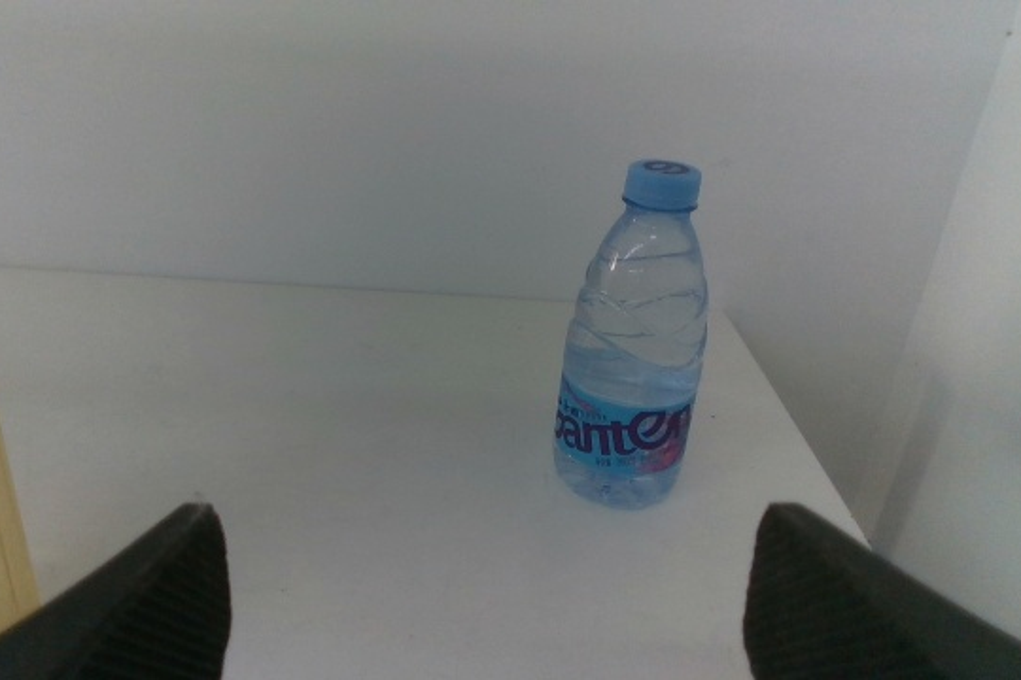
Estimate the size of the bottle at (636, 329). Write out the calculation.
Physical size ≈ 16.2 cm
Opposite edges: (612, 507), (660, 160)
Size in pixels = √((660 - 612)² + (507 - 160)²) = 350 px
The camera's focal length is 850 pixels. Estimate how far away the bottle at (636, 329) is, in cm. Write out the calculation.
Depth = focal length · physical size / size in pixels = 850 · 16.2 / 350 = 39.3 cm
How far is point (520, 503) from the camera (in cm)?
41.5
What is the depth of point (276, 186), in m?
0.613
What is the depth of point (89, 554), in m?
0.361
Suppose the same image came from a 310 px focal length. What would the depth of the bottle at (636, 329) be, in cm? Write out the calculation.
Depth = focal length · physical size / size in pixels = 310 · 16.2 / 350 = 14.3 cm
